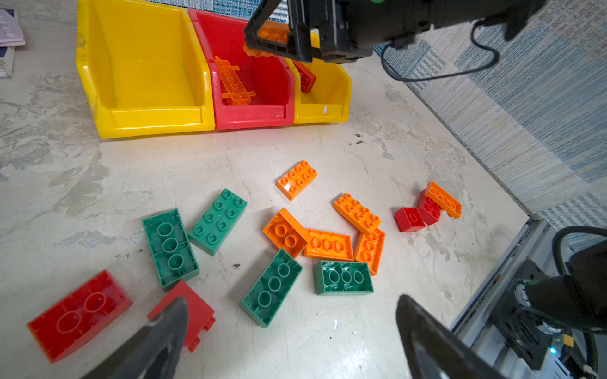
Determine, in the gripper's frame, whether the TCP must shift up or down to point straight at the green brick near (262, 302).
The gripper should go down.
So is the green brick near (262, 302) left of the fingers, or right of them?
Left!
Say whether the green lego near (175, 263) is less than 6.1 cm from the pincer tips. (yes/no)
No.
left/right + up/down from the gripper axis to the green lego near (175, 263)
The gripper should go 10.7 cm left and 6.5 cm down.
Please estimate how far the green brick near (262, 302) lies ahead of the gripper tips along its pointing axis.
Looks like 7.5 cm.
